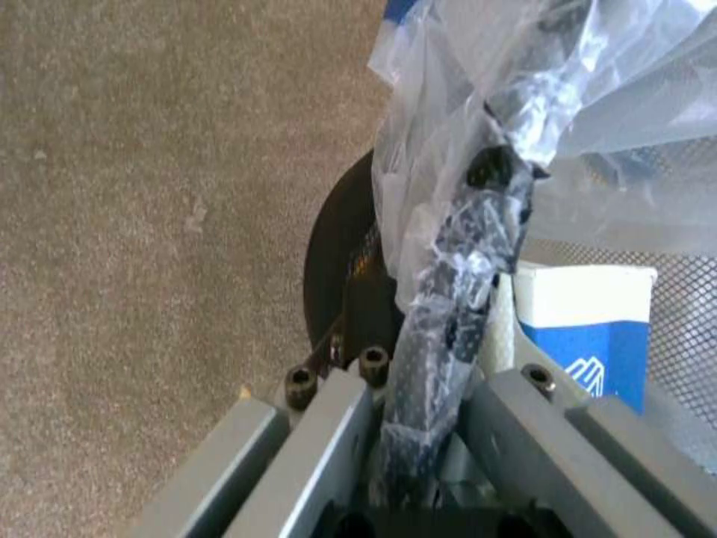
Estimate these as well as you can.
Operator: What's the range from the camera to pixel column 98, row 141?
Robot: 0.271 m
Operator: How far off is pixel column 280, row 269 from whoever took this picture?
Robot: 0.325 m
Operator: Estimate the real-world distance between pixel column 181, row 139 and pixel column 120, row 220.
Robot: 0.068 m
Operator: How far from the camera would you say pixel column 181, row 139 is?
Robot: 0.298 m
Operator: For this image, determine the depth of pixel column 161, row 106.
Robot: 0.293 m
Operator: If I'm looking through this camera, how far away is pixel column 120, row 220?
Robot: 0.272 m
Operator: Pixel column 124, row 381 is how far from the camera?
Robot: 0.264 m
